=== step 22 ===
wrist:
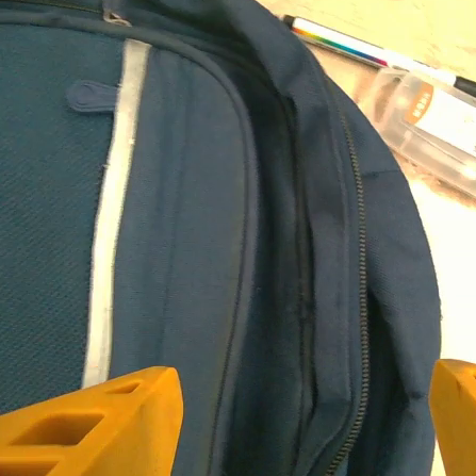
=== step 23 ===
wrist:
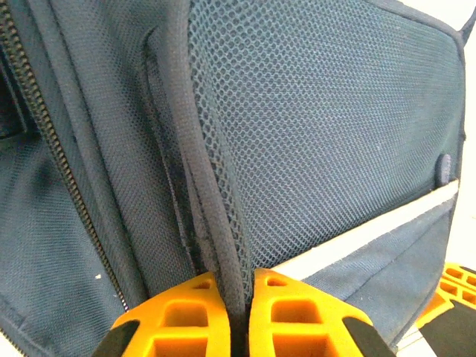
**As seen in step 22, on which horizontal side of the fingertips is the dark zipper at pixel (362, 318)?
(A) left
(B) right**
B

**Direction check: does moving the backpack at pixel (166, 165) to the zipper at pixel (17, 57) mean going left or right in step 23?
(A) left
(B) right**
A

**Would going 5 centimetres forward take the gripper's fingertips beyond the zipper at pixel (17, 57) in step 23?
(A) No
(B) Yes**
B

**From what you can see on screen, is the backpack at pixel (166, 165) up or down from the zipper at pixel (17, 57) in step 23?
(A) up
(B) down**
B

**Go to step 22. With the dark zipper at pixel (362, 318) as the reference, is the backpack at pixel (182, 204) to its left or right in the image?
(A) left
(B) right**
A

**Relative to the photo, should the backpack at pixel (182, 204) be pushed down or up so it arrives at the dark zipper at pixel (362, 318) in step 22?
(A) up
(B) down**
B

